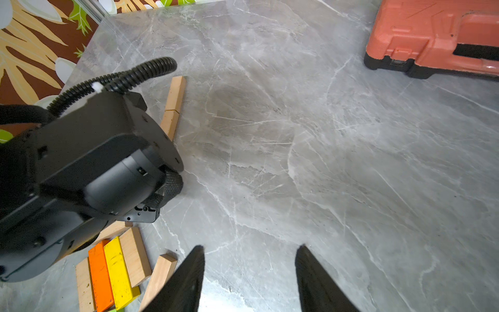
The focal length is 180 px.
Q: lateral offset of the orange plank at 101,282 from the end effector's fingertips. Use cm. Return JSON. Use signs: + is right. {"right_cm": -22}
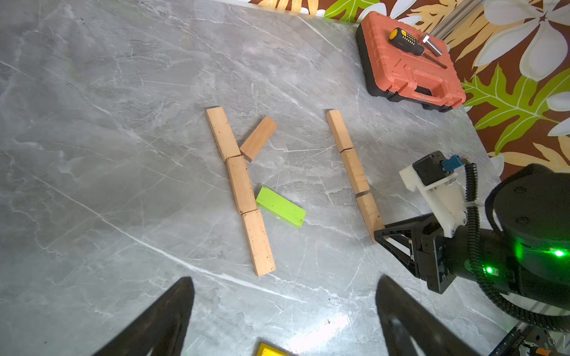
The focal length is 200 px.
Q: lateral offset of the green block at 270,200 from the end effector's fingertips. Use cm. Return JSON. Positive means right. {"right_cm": -2}
